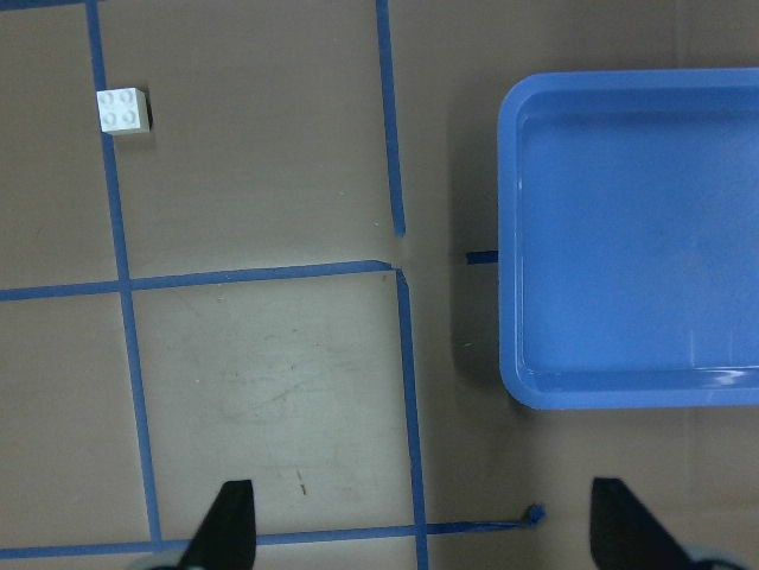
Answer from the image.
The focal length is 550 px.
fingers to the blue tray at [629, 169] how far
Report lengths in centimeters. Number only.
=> 39.0
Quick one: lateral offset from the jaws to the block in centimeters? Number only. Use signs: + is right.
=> -22.5
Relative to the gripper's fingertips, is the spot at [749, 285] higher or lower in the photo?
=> higher
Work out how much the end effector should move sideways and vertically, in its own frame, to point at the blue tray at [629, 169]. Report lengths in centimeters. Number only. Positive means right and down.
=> [19.1, -12.1]
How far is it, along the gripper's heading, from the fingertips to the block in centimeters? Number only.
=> 30.3
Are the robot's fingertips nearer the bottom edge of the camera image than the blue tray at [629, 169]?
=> yes
